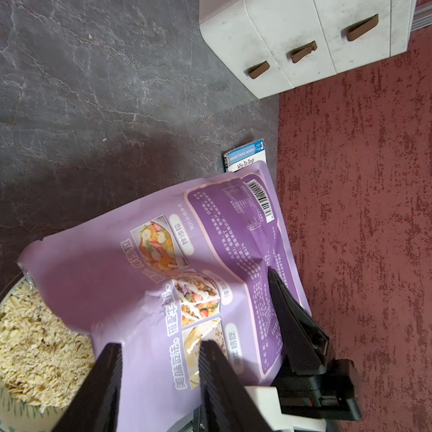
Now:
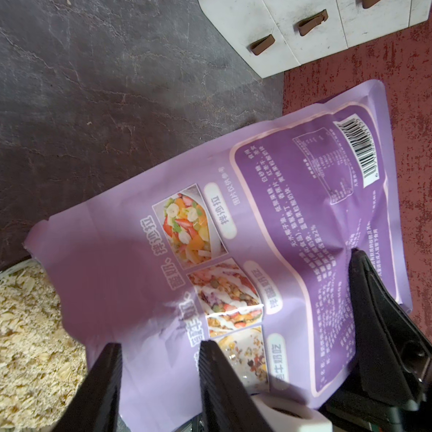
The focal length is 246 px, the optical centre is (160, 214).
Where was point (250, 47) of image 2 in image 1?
[247, 72]
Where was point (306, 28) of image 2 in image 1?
[298, 56]
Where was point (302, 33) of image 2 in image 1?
[294, 60]
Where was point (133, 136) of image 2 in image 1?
[142, 151]
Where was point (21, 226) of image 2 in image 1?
[45, 229]
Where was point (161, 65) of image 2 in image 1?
[167, 88]
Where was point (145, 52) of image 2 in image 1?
[154, 77]
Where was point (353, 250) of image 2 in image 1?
moved
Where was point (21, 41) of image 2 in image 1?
[50, 70]
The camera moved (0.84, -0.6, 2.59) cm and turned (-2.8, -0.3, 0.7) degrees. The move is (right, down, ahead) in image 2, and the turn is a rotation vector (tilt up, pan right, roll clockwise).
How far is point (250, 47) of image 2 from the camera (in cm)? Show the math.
In image 1: (247, 72)
Lens distortion: small, but non-square pixels can throw off triangulation
Depth by eye ≈ 44.2 cm
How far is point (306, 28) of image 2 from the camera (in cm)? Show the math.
In image 1: (298, 56)
Lens distortion: small, but non-square pixels can throw off triangulation
Depth by eye ≈ 38.1 cm
